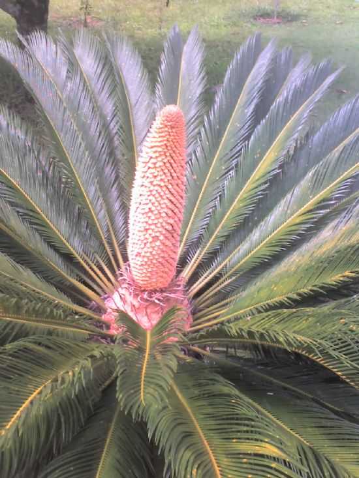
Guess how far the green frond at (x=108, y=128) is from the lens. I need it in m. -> 1.961 m
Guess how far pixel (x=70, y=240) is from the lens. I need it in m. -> 1.772 m
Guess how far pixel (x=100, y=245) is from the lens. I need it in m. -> 1.855 m
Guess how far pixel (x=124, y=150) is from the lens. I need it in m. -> 1.947 m
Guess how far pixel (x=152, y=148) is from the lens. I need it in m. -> 1.488 m
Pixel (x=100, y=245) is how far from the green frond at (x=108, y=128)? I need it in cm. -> 33.2 cm
